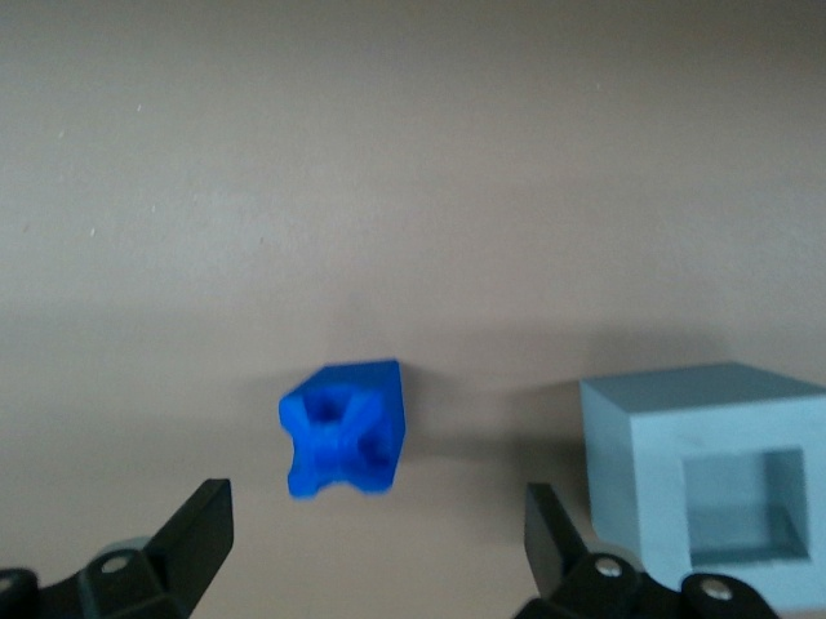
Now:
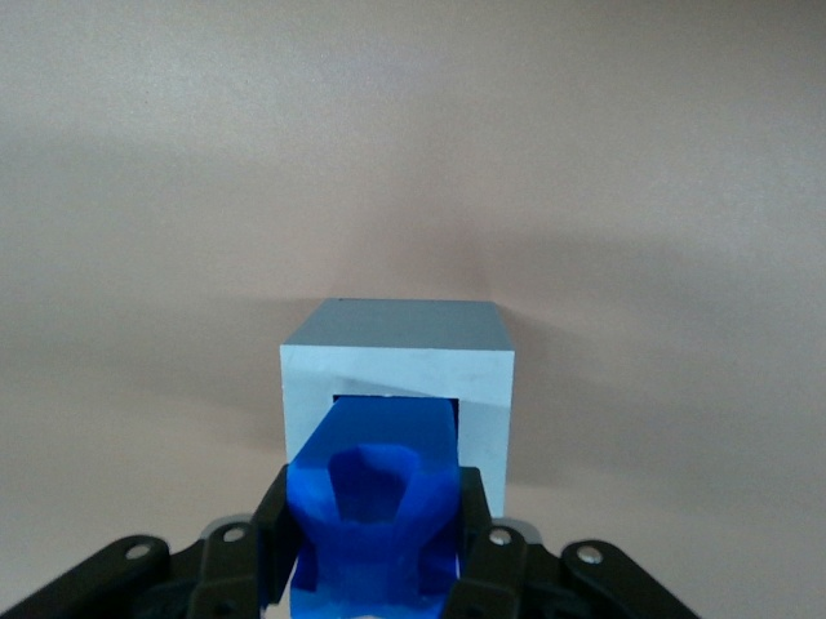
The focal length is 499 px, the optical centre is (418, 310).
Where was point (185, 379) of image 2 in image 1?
[446, 482]
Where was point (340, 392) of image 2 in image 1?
[688, 456]
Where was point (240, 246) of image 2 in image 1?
[495, 346]
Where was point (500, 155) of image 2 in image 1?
[720, 232]
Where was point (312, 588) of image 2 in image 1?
moved
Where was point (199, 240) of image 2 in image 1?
[455, 346]
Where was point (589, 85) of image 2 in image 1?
[788, 164]
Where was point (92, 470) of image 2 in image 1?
[352, 592]
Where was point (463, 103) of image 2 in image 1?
[682, 194]
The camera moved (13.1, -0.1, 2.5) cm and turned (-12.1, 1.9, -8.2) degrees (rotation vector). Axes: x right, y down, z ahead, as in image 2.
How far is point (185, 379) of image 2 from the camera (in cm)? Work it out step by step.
In image 1: (446, 482)
Lens distortion: small
With the camera's turn undone = (446, 482) rotated by (12.1, -1.9, 8.2) degrees = (412, 372)
Shift in x = 412 - 185 = 227 px
Pixels from centre = 412 - 418 = -6 px
Depth = (focal length * move right - pixels from centre * move ahead) / shift = (499 * 13.1 - (-6) * 2.5) / 227 = (6536.9 - (-15)) / 227 = 6551.9 / 227 = 28.9 cm
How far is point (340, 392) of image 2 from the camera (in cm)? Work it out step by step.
In image 1: (688, 456)
Lens distortion: small
With the camera's turn undone = (688, 456) rotated by (12.1, -1.9, 8.2) degrees = (641, 379)
Shift in x = 641 - 340 = 301 px
Pixels from centre = 641 - 418 = 223 px
Depth = (focal length * move right - pixels from centre * move ahead) / shift = (499 * 13.1 - 223 * 2.5) / 301 = (6536.9 - 557.5) / 301 = 5979.4 / 301 = 19.9 cm
